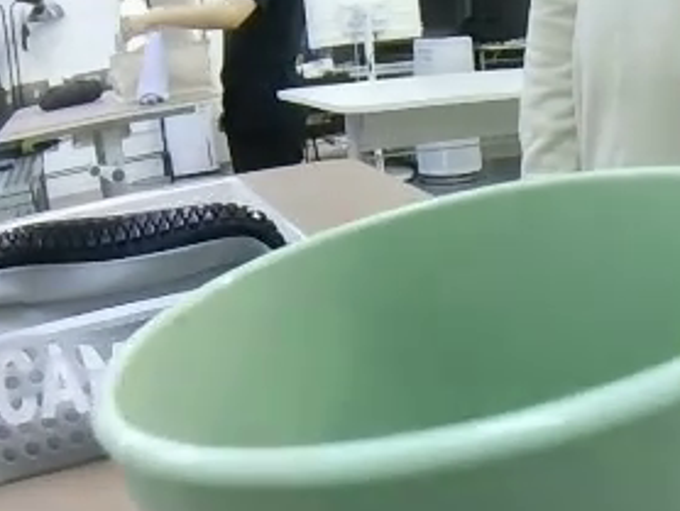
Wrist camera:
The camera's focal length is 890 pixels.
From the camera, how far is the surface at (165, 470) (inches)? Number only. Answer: 2.7
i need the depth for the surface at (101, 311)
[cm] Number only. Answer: 47.1
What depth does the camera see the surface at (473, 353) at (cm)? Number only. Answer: 12.5
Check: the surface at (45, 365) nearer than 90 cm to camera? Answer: Yes.
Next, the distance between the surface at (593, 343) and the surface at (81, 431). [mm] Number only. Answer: 392
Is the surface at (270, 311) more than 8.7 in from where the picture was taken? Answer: No.
